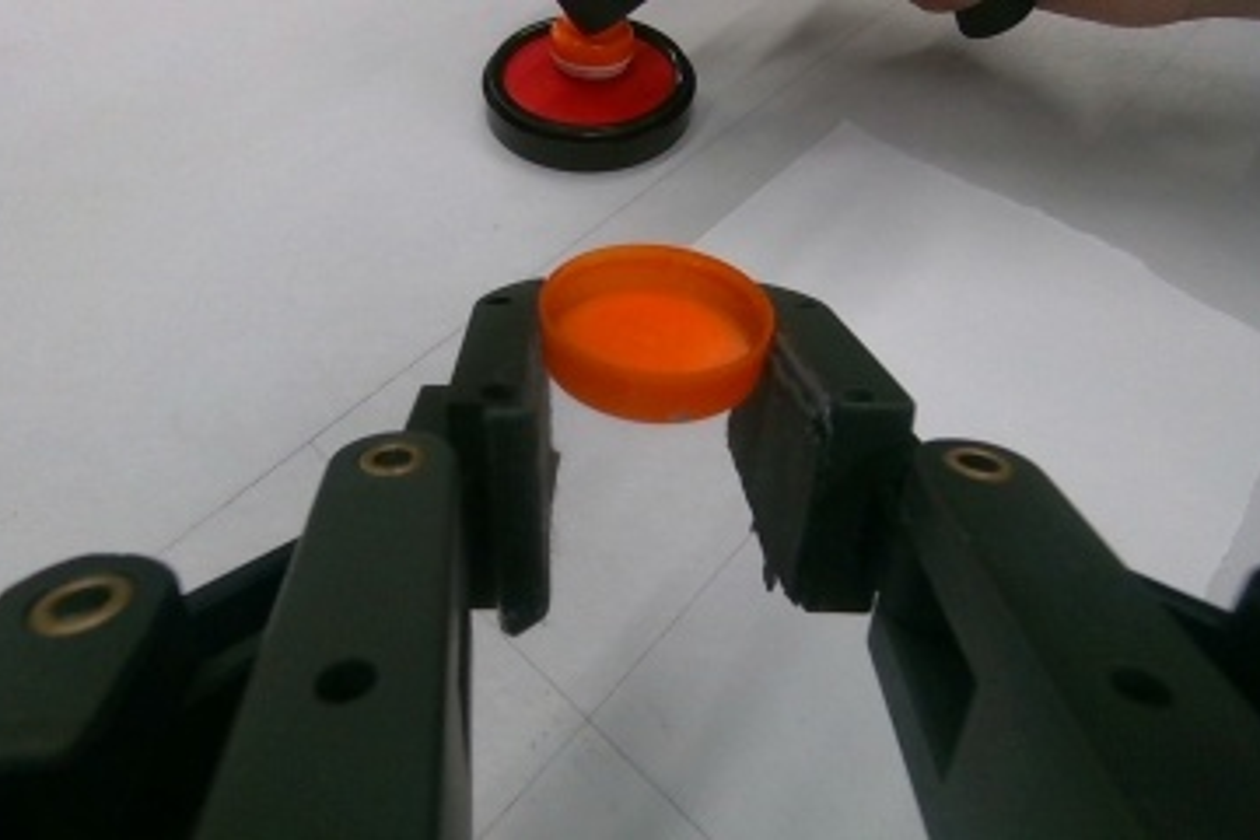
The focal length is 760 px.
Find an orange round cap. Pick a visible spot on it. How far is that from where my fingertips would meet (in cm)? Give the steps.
Where the fingertips would meet: at (625, 387), depth ~ 10.8 cm
Orange round cap: at (656, 327), depth ~ 10.8 cm
Forward = object depth - fingertip depth = 10.8 - 10.8 = 0.0 cm
Right of the fingertips ~ 0.4 cm
Down from the fingertips ~ -0.9 cm
Total distance = sqrt(forward**2 + right**2 + down**2) = sqrt(0.0**2 + 0.4**2 + (-0.9)**2) = 1.0 cm
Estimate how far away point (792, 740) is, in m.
0.15
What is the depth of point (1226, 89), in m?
0.27
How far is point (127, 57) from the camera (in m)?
0.27
